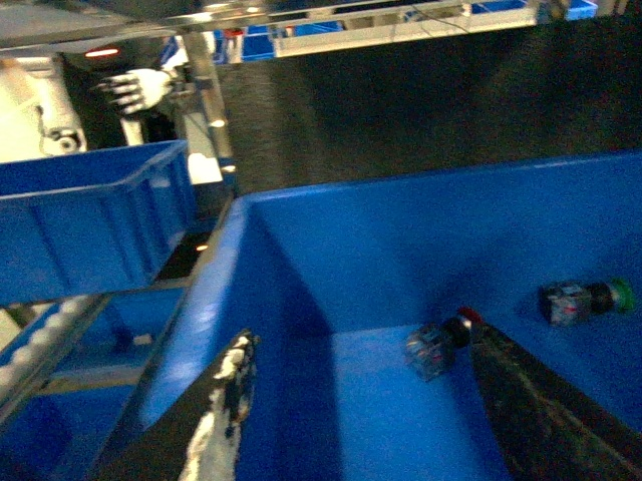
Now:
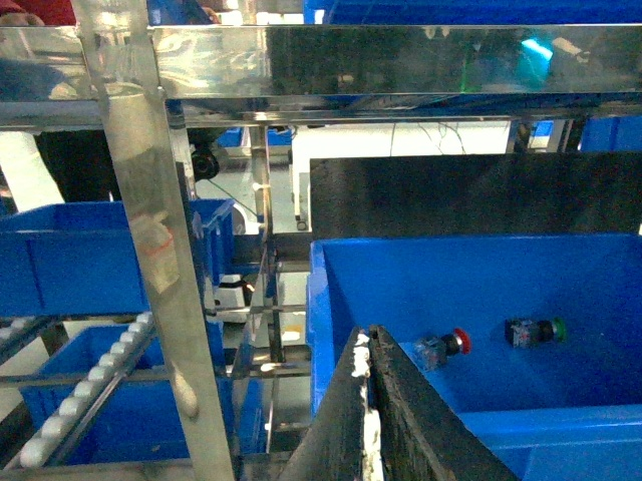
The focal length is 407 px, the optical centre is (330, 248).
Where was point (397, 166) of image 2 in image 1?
[357, 62]
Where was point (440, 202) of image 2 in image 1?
[433, 117]
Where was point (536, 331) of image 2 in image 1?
[586, 301]
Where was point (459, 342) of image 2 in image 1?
[469, 327]
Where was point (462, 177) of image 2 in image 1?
[468, 71]
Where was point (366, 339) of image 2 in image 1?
on the gripper
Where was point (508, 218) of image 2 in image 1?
[544, 134]
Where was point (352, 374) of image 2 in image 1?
on the gripper
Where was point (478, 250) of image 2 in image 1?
[497, 188]
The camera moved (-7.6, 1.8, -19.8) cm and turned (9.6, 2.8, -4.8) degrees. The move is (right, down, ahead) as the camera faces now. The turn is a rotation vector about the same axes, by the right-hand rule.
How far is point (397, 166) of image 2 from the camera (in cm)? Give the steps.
Match in image 1: (357, 62)
Lens distortion: small
Without the rotation = (357, 62) rotated by (-9.6, -2.8, 4.8) degrees = (348, 141)
Shift in x = 348 - 397 = -49 px
Pixels from centre = 348 - 330 = 18 px
Depth = (focal length · move right - pixels from centre · move ahead) / shift = (407 · (-7.6) - 18 · (-19.8)) / (-49) = (-3093.2 - (-356.4)) / (-49) = -2736.8 / (-49) = 55.9 cm
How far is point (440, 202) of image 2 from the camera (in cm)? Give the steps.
Match in image 1: (433, 117)
Lens distortion: small
Without the rotation = (433, 117) rotated by (-9.6, -2.8, 4.8) degrees = (416, 198)
Shift in x = 416 - 440 = -24 px
Pixels from centre = 416 - 330 = 86 px
Depth = (focal length · move right - pixels from centre · move ahead) / shift = (407 · (-7.6) - 86 · (-19.8)) / (-24) = (-3093.2 - (-1702.8)) / (-24) = -1390.4 / (-24) = 57.9 cm
